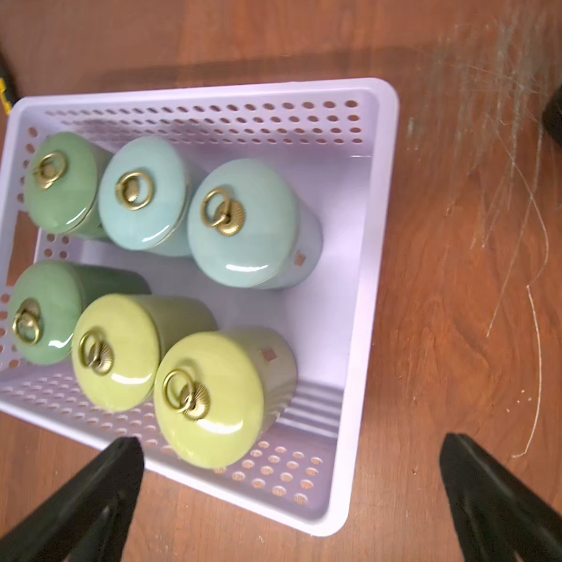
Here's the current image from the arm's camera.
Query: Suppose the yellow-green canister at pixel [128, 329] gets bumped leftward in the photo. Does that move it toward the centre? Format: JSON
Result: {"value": "no"}
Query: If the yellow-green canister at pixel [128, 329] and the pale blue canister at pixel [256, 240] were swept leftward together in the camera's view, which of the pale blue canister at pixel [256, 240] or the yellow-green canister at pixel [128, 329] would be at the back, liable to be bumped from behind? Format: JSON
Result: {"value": "the pale blue canister"}
